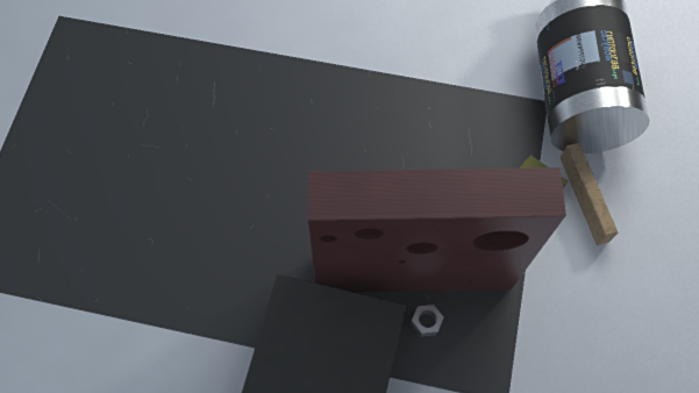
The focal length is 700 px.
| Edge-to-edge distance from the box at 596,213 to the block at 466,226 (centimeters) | 6.4 |
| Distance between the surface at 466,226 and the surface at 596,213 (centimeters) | 16.0 |
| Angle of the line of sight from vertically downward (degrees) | 25 |
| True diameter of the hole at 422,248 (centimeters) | 1.9 |
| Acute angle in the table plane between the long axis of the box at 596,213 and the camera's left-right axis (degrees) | 75 |
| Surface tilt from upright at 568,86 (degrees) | 40 |
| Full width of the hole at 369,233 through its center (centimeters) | 1.7 |
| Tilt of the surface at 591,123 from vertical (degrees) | 0 |
